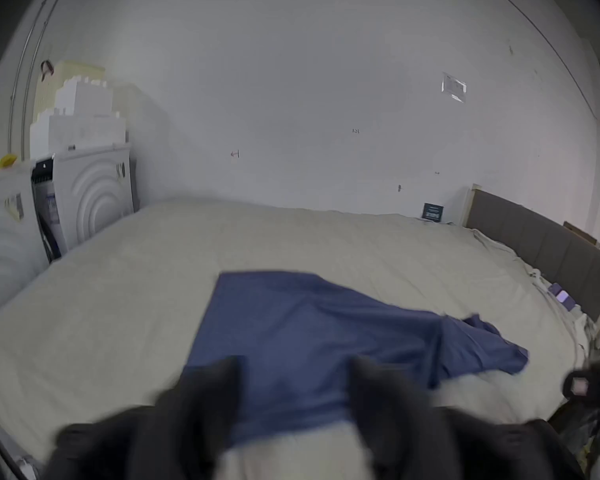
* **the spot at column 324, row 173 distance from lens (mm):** 1227
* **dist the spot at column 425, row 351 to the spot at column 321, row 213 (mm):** 863
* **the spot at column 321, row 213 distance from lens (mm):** 1113
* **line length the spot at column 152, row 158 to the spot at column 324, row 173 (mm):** 1010
